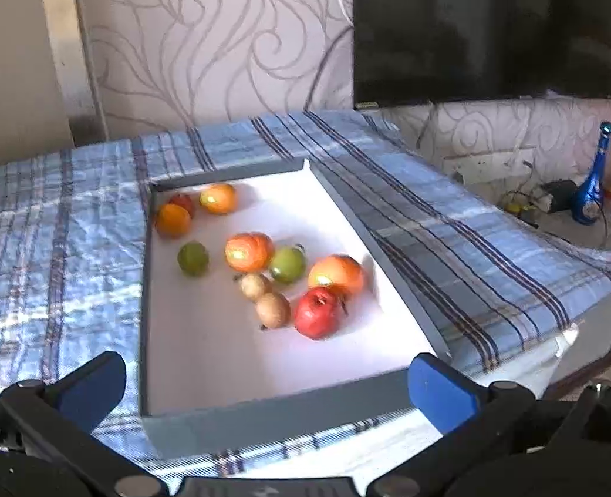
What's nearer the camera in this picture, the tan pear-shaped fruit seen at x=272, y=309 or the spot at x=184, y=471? spot at x=184, y=471
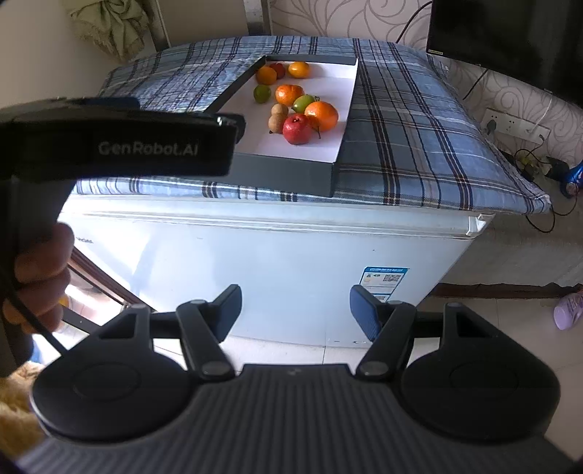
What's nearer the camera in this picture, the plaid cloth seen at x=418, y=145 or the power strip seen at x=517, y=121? plaid cloth
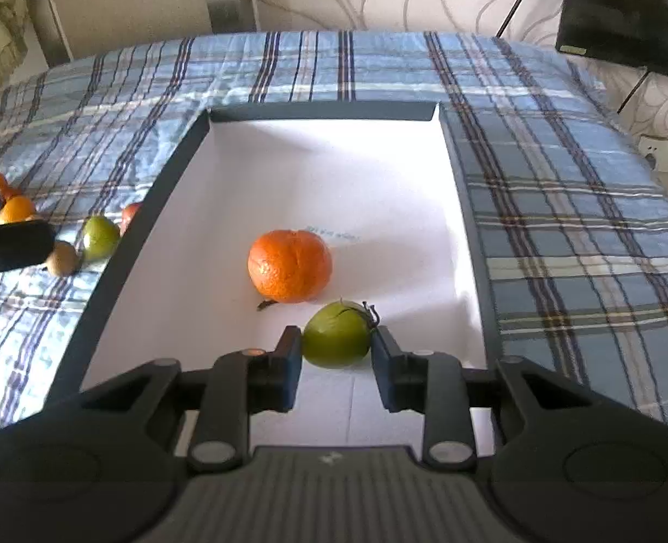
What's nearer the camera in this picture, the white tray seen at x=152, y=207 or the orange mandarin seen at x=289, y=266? orange mandarin
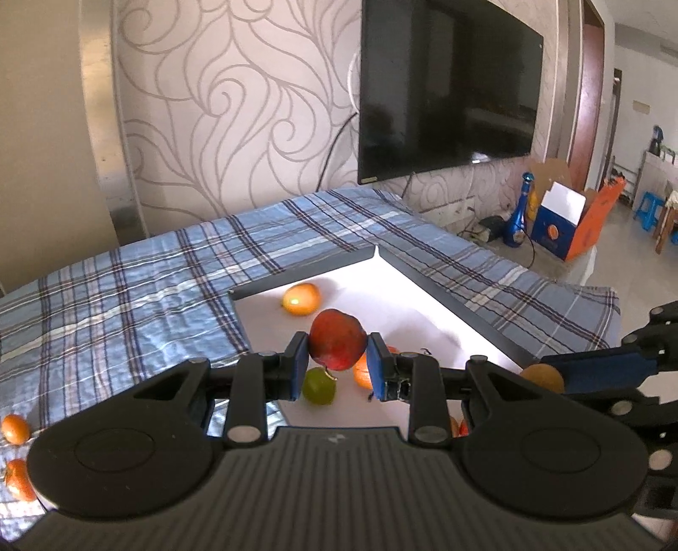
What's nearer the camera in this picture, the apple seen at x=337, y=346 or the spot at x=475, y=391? spot at x=475, y=391
